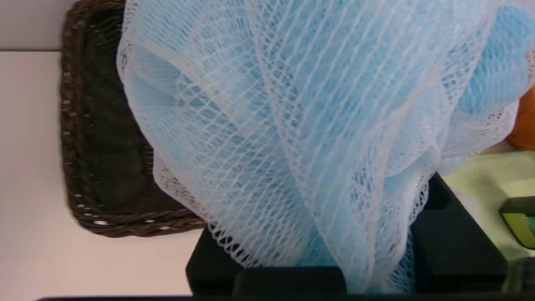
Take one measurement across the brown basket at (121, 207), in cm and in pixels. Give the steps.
Real size ≈ 19.0 cm
Edge pixels: (66, 13), (144, 236)
Apparent size = √((144 - 66)² + (236 - 13)²) = 236 px
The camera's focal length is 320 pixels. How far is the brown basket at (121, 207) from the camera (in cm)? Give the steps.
Distance from the camera = focal length × real size / apparent size = 320 × 19.0 / 236 = 25.8 cm
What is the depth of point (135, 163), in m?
0.31
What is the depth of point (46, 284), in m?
0.29
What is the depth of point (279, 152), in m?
0.06
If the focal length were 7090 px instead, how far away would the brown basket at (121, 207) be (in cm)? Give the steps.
Distance from the camera = focal length × real size / apparent size = 7090 × 19.0 / 236 = 570.8 cm
